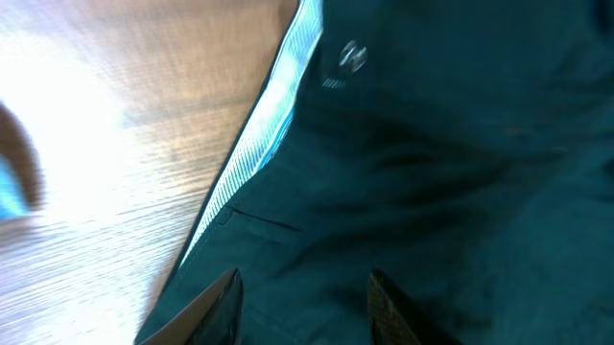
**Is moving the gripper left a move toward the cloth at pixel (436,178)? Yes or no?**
No.

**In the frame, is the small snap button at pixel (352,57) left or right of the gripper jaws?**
right

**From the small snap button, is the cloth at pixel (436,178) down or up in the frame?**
down

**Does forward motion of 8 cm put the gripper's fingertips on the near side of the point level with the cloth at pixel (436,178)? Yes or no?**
Yes.

